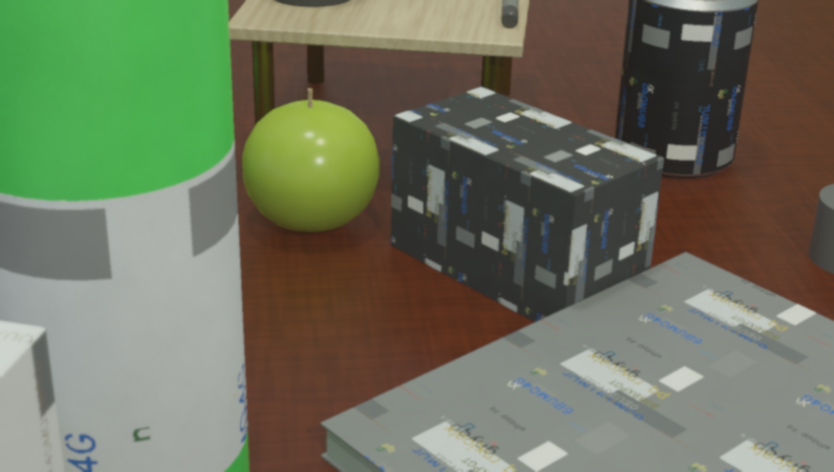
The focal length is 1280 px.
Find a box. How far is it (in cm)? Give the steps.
Position in the image: (520, 201)
Opposite edges: (392, 159), (650, 259)
Apparent size = sqrt((650 - 392)^2 + (259 - 159)^2) = 277 px
True size ≈ 14.0 cm
Distance from the camera = focal length * true size / apparent size = 1280 * 14.0 / 277 = 64.7 cm
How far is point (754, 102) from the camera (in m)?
0.882
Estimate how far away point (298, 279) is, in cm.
64.8
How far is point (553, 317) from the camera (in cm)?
58.8
